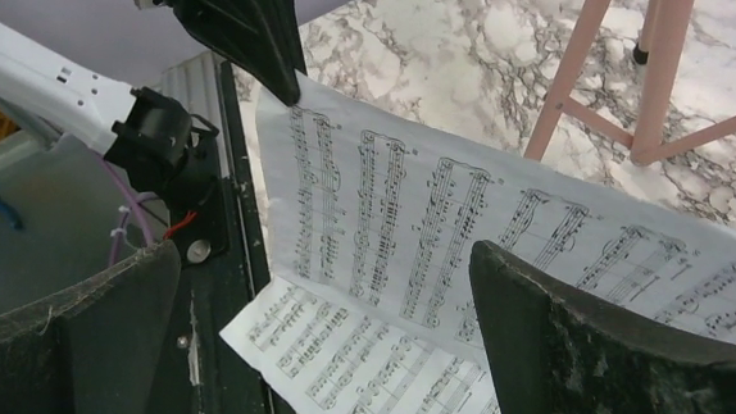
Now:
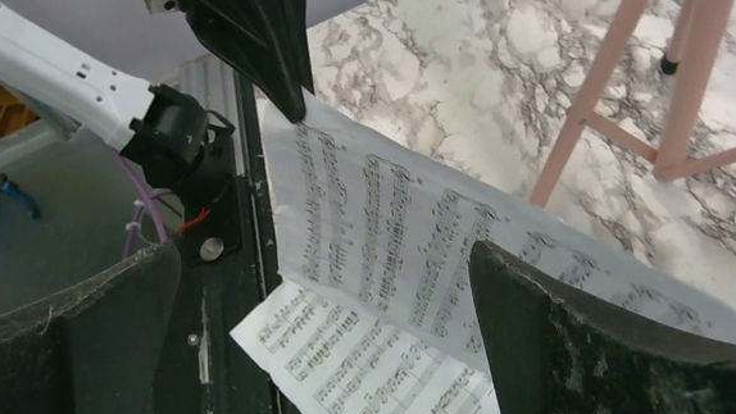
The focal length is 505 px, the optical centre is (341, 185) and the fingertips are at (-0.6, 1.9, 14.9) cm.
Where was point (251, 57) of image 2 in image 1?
[242, 45]
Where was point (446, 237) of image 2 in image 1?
[440, 210]
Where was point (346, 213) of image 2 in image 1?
[339, 198]
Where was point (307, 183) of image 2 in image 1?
[299, 171]
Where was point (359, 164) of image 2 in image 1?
[354, 142]
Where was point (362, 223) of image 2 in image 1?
[355, 208]
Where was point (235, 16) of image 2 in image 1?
[224, 5]
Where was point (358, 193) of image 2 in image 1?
[353, 175]
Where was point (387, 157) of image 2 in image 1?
[383, 130]
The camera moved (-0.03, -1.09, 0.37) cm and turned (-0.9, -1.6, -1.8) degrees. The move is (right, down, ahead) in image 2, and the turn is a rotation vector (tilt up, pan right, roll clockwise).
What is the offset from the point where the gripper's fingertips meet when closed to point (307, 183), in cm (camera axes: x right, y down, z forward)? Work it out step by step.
Same point in image 1: (299, 171)
Lens distortion: small
With the camera's turn undone = (299, 171) rotated by (0.9, 1.6, 1.8) degrees = (314, 162)
Shift in y = 162 - 183 = -21 px
Pixels from centre = 162 - 185 = -23 px
Depth = (focal length * move down - pixels from centre * move ahead) / shift = (505 * (-1.09) - (-23) * 0.37) / (-21) = (-550.45 - (-8.51)) / (-21) = -541.94 / (-21) = 25.8 cm
Right of the camera = (x - centre x) * depth / focal length = (307 - 341) * 25.8 / 505 = -1.7 cm
Down from the camera = (y - centre y) * depth / focal length = (183 - 185) * 25.8 / 505 = -0.1 cm
From the fingertips = (right, down, depth) - fingertips = (-1.7, -0.1, 25.8) - (-0.6, 1.9, 14.9) = (-1.1, -2.0, 10.9) cm
Between the fingers? no
